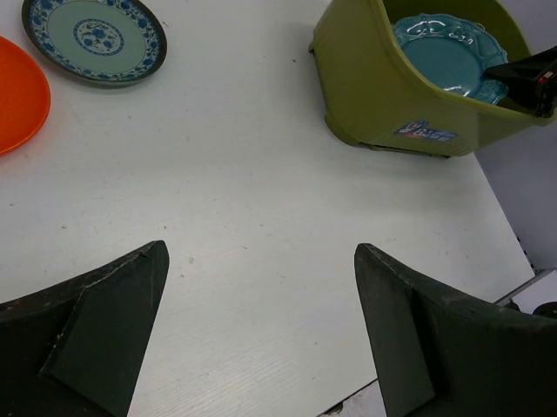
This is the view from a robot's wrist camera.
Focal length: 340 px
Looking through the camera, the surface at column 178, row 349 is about 0.333m away.
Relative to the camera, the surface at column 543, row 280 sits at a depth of 0.663m.
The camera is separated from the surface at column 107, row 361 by 0.098m.
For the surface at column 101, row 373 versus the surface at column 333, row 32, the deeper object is the surface at column 333, row 32.
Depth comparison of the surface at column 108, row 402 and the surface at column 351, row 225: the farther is the surface at column 351, row 225.
